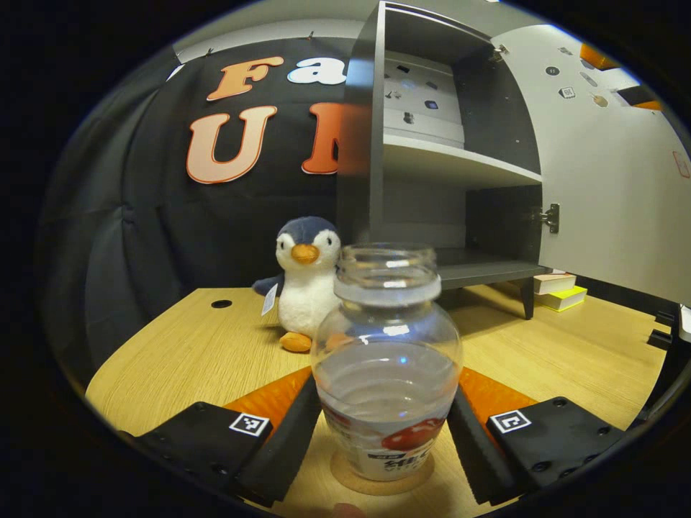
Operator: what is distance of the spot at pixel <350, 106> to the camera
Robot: The depth is 13.9 inches.
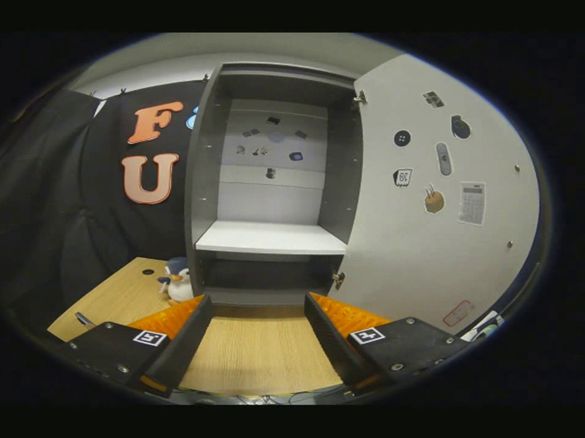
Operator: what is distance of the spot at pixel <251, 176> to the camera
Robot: The depth is 25.8 inches.
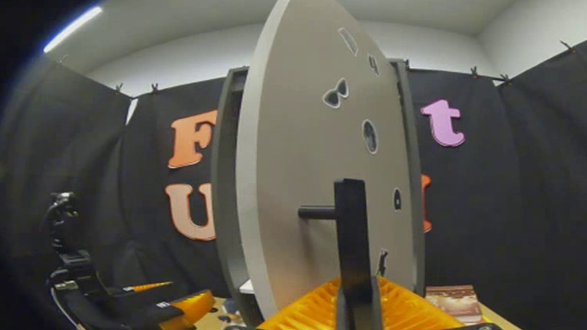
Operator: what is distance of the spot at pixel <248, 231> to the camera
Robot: The depth is 4.8 inches.
